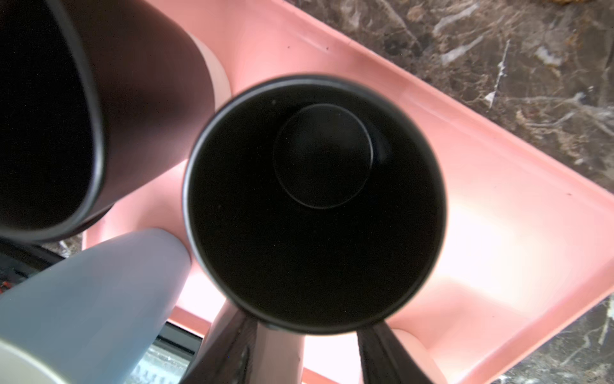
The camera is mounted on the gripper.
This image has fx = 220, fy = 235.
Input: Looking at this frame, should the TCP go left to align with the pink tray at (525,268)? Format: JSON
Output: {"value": false}
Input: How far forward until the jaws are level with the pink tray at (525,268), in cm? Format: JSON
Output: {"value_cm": 5.9}
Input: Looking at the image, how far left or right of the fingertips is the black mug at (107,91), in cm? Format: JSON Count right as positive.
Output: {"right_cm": -5.1}
